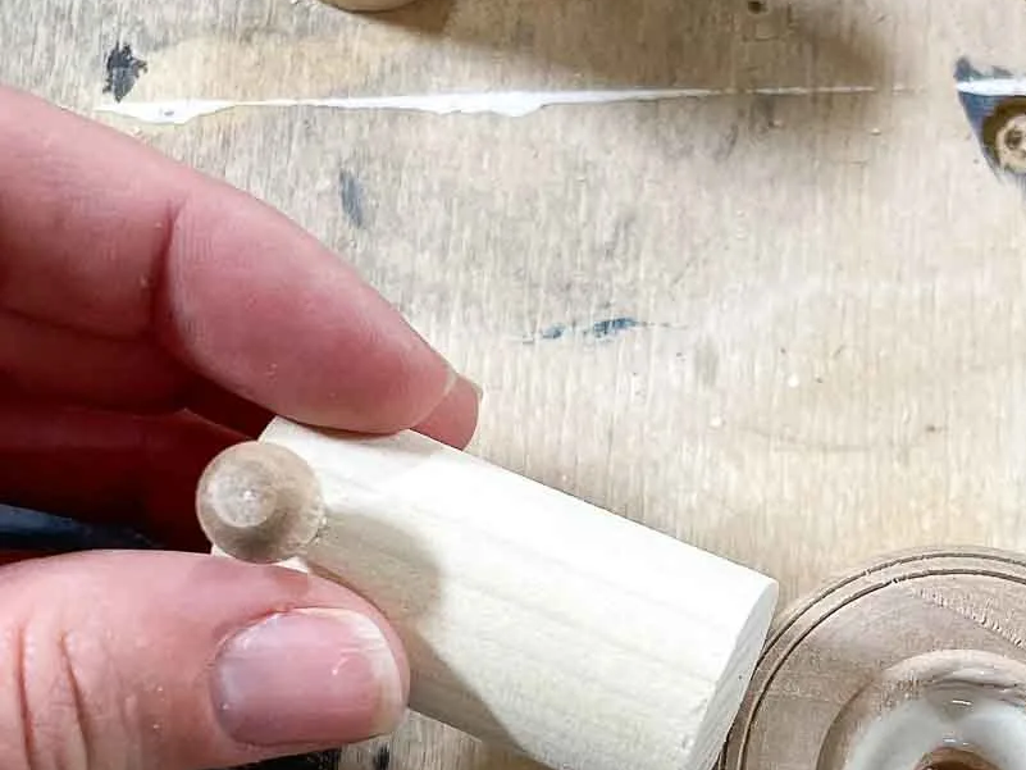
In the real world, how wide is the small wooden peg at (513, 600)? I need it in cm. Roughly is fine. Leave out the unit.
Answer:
2
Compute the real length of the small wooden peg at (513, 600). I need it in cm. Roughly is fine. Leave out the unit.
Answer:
5
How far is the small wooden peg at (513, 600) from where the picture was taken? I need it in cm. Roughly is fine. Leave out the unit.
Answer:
19
